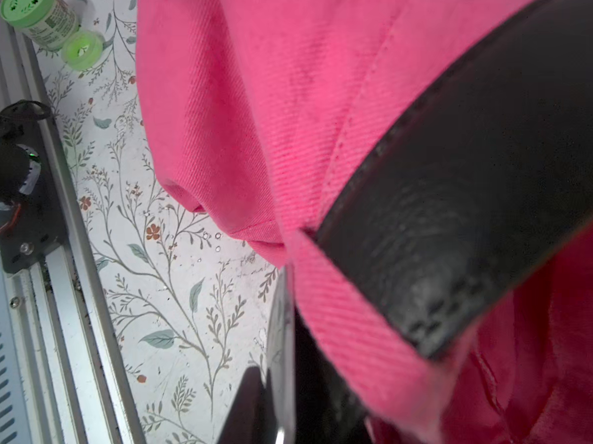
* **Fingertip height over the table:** 0.18 meters
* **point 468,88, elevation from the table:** 0.24 meters
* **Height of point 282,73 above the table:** 0.22 meters
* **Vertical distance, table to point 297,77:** 0.22 meters
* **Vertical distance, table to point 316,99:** 0.22 meters
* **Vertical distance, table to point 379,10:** 0.23 meters
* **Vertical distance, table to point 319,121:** 0.22 meters
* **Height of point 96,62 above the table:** 0.00 meters
